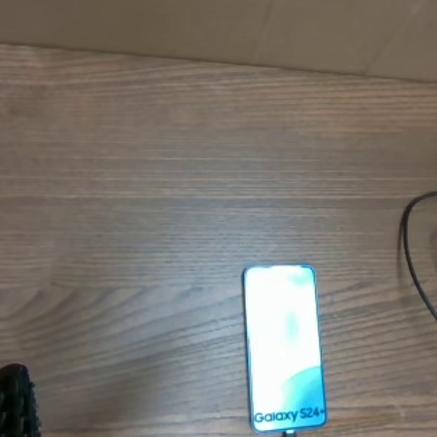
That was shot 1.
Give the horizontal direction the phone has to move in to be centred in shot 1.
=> left
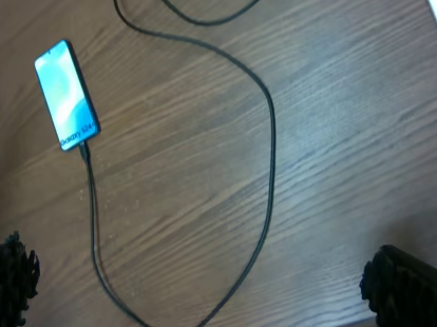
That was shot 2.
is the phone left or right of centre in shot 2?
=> left
